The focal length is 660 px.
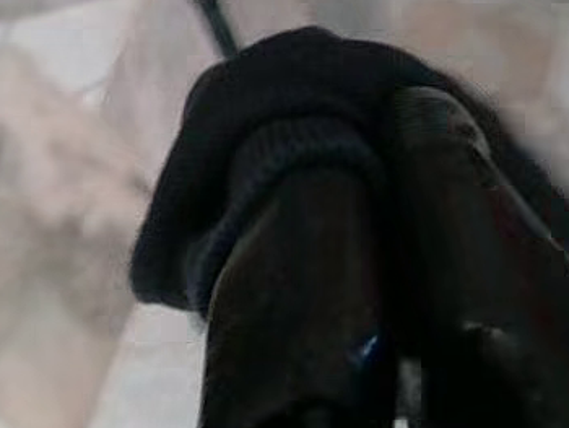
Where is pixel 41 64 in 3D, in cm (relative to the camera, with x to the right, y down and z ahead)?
(-30.6, -18.9, 82.5)

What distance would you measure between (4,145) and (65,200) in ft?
0.384

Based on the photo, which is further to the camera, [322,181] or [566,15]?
[566,15]

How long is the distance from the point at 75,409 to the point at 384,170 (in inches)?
28.24

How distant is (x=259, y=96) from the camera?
0.277ft

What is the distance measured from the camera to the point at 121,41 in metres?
0.809

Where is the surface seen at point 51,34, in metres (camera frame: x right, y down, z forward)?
(-0.297, -0.228, 0.830)

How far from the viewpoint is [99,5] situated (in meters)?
0.825

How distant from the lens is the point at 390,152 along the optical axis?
0.239ft

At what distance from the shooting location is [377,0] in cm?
77.9

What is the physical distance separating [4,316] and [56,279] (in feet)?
0.236

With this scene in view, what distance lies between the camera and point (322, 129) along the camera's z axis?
2.98 inches

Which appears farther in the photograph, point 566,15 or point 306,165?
point 566,15

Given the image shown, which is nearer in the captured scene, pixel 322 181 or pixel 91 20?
pixel 322 181

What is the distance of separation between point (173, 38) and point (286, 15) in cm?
14.2

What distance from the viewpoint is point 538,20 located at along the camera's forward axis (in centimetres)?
75.2

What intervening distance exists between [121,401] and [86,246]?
17.2cm

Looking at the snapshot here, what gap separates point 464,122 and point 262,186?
2.5cm

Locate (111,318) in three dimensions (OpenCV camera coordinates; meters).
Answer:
(-0.187, 0.112, 0.733)

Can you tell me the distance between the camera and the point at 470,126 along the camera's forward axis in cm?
7.7

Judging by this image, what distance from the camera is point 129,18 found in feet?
2.669
